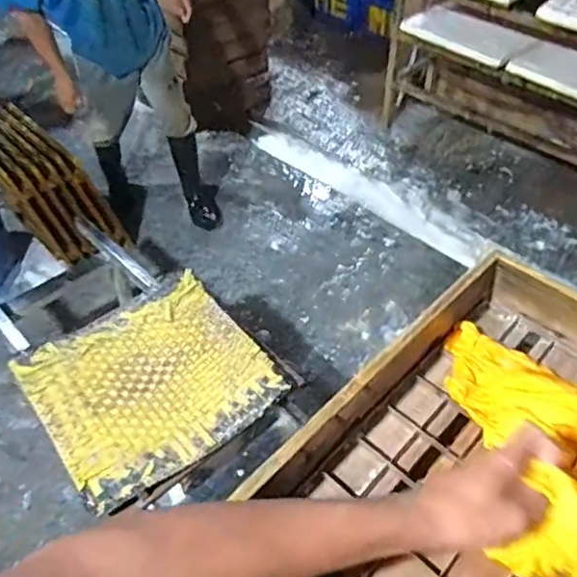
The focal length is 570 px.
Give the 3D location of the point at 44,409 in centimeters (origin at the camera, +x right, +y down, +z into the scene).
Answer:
(-53.9, 26.8, 126.6)

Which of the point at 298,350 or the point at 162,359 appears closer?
the point at 162,359

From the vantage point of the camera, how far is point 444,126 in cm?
274.2

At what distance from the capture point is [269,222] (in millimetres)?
2411

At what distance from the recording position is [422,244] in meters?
2.419

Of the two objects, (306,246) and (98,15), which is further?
(306,246)

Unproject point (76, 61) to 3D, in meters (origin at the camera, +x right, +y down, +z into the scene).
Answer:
(-0.748, -0.803, 1.999)

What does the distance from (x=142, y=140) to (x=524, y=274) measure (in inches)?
92.45

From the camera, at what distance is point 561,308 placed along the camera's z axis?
2.358 feet

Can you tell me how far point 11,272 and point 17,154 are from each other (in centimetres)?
49.1

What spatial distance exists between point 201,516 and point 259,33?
8.729ft

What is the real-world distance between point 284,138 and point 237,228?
0.687 m

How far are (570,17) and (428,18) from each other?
74.4 centimetres

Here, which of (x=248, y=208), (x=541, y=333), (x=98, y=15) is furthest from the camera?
(x=248, y=208)

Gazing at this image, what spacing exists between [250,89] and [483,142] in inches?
45.57

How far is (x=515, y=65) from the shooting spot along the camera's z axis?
2260 mm

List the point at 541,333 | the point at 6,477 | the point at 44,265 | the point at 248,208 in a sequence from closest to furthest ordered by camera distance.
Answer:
the point at 541,333, the point at 6,477, the point at 44,265, the point at 248,208

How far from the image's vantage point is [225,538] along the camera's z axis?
41.6 centimetres

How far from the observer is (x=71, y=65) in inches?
79.30

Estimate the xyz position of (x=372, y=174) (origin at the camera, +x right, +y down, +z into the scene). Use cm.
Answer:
(38.6, -52.4, 260.5)

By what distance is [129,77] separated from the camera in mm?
2037

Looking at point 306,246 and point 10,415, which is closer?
point 10,415

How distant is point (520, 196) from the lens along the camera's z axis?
2.517 meters
